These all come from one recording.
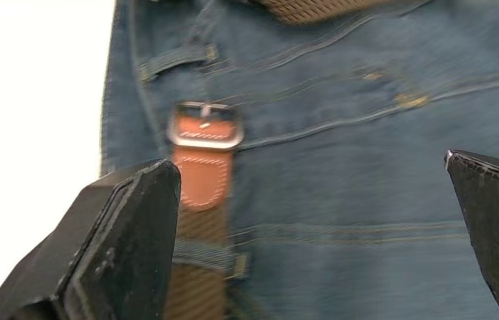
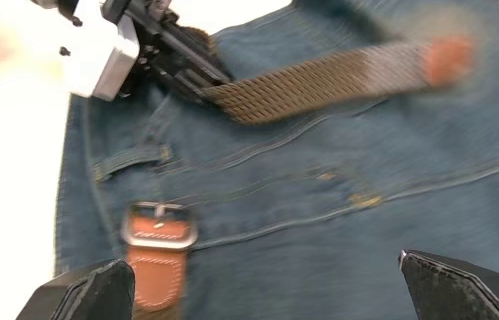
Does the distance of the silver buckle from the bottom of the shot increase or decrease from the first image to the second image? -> decrease
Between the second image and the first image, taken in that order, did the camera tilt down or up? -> down
